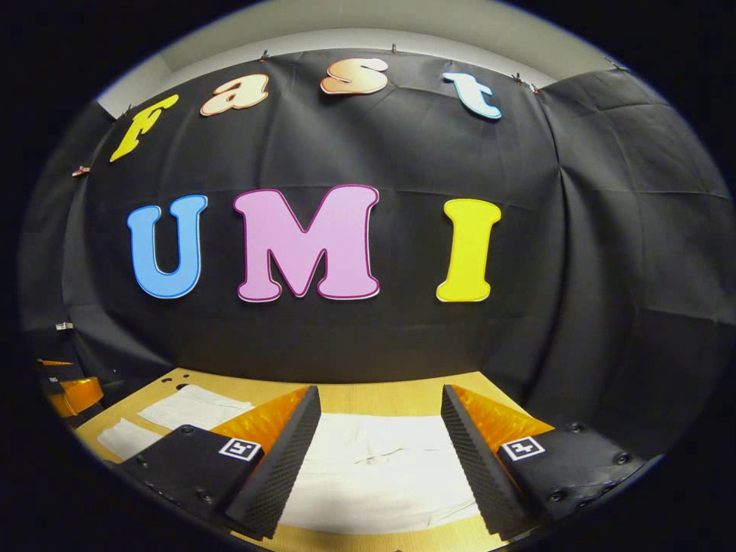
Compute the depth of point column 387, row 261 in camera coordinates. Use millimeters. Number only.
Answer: 544
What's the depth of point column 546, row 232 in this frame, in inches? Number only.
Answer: 23.2
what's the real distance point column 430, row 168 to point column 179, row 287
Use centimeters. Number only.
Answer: 71.5
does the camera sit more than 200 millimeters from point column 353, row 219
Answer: Yes
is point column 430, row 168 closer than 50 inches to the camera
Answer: Yes
